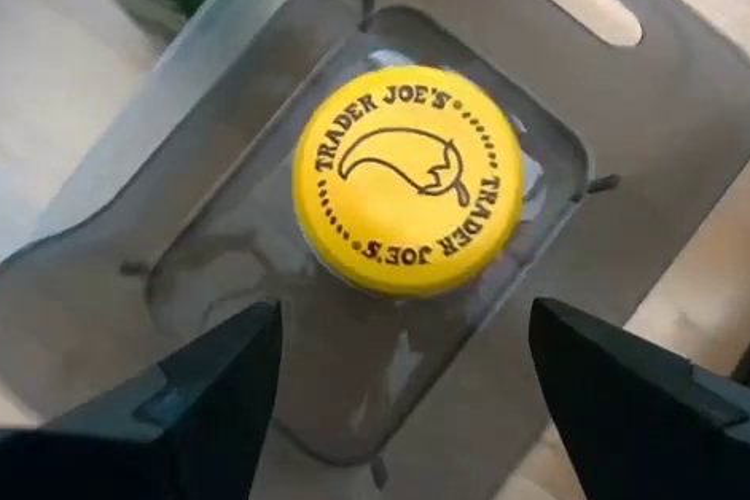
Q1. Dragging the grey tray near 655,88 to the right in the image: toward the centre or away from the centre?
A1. away from the centre

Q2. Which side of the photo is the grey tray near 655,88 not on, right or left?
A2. left

